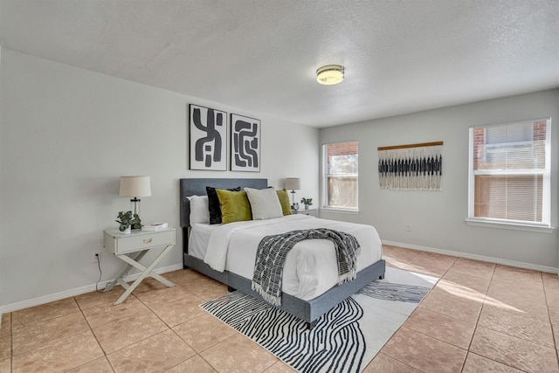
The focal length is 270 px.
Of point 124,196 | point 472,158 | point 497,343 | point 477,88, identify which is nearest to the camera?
point 497,343

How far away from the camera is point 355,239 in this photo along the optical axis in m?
2.76

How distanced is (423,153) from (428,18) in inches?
119

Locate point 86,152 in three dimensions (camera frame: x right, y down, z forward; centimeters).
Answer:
(-208, -37, 287)

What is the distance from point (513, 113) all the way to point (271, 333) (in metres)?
4.31

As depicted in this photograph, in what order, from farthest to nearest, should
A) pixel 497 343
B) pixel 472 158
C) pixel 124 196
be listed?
pixel 472 158, pixel 124 196, pixel 497 343

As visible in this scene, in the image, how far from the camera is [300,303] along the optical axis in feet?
7.11

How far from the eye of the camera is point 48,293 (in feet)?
8.73

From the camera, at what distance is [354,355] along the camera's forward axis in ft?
6.07

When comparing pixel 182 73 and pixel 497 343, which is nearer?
pixel 497 343

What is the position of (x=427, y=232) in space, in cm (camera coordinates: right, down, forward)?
(253, 79, 455)

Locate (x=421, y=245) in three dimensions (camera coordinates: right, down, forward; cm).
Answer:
(247, 103, 462)

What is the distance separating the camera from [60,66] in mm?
2699

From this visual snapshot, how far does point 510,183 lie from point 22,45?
5933 mm

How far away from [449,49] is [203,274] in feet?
11.8

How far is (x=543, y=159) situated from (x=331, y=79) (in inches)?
127

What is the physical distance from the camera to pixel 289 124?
528 cm

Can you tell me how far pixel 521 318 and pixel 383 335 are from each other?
52.3 inches

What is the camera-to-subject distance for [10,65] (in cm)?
244

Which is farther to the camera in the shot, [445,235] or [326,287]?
[445,235]

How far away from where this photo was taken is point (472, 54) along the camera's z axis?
2.50 metres

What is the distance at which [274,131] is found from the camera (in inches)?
195

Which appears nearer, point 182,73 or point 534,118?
point 182,73
